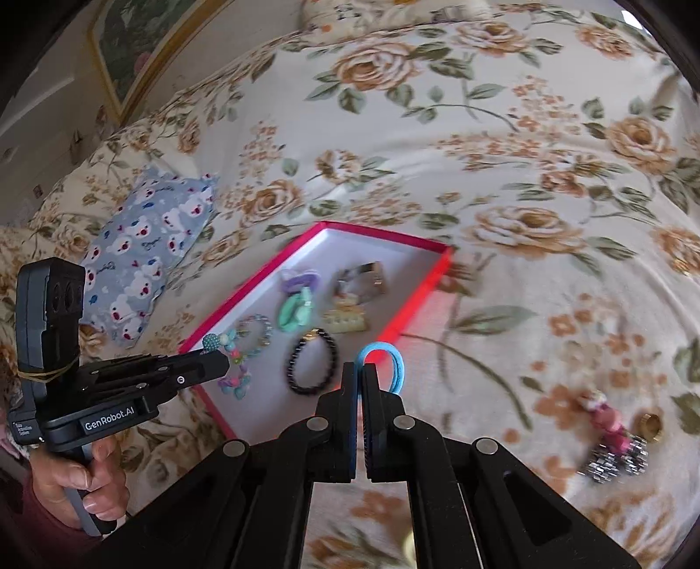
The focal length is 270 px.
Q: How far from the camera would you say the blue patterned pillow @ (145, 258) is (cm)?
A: Roughly 51.6 cm.
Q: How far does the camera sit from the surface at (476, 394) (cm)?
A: Roughly 17.9 cm.
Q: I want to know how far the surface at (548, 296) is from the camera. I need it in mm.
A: Roughly 207 mm.
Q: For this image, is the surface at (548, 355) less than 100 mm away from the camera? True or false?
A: False.
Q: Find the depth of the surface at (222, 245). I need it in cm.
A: Roughly 59.5 cm.
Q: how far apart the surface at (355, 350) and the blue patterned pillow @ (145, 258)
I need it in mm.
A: Roughly 608 mm.
